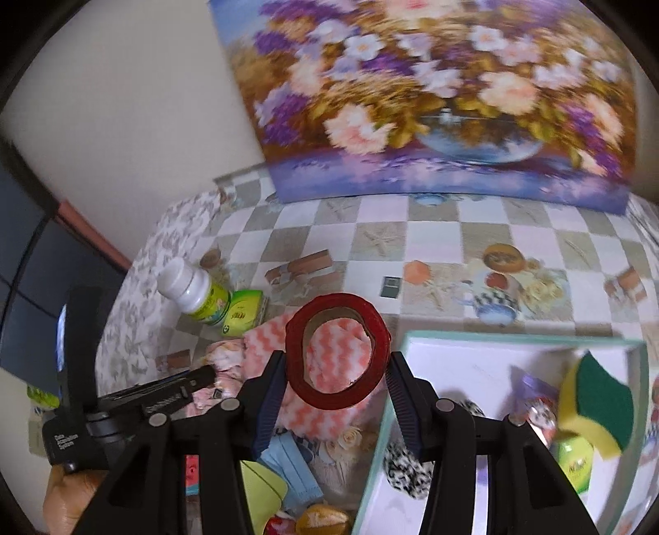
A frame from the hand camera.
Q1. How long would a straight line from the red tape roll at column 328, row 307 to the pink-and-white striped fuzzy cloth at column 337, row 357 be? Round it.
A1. roughly 4 inches

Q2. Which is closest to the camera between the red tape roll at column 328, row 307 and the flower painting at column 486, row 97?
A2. the red tape roll

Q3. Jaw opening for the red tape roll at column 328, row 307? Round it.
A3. roughly 2 inches

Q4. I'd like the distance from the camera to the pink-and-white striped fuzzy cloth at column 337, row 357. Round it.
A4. roughly 8 inches

